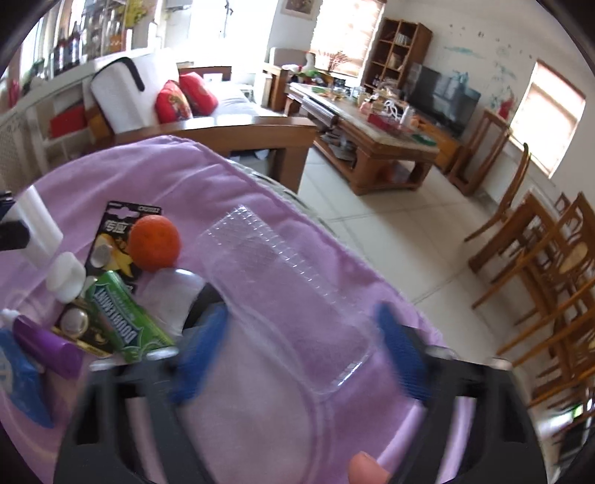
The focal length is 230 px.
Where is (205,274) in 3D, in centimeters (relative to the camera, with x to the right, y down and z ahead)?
(-5.7, 1.5, 13.4)

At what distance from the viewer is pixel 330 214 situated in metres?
1.385

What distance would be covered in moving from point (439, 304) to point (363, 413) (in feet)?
4.284

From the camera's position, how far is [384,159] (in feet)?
4.599

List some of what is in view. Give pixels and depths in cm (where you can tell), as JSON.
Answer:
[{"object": "purple tube", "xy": [48, 346]}, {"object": "orange", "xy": [155, 244], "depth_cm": 11.5}, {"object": "gum pack", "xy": [130, 317], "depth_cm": 10.0}, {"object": "clear plastic tray", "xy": [286, 290]}]

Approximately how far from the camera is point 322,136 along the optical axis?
182.6cm

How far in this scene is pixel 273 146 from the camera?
2.642ft

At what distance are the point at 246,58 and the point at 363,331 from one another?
3.565 meters

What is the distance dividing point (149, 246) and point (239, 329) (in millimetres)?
70

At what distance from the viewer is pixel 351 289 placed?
5.41 inches

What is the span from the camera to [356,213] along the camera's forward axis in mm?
1454

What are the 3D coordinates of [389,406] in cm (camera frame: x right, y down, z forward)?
(4.8, 8.2, 9.4)

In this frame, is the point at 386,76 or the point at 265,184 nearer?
the point at 265,184

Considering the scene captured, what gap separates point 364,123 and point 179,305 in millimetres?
1653

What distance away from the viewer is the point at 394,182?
1.656 meters

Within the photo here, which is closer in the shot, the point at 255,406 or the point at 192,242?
the point at 255,406

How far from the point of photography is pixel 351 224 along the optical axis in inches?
53.95

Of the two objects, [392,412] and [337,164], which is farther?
[337,164]
